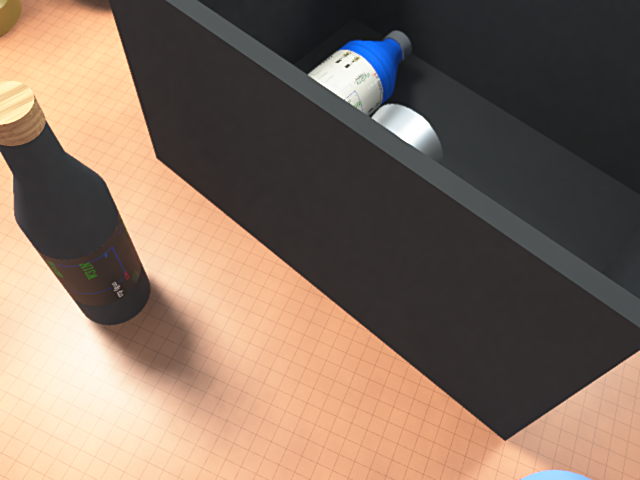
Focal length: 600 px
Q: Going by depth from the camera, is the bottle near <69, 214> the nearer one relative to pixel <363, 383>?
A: Yes
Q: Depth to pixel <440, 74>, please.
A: 65.4 cm
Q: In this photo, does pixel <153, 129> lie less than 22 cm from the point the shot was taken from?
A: No
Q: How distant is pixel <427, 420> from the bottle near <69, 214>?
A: 30.2 cm
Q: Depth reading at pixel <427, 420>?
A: 46.9 cm
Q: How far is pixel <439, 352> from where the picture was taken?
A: 43.9 cm
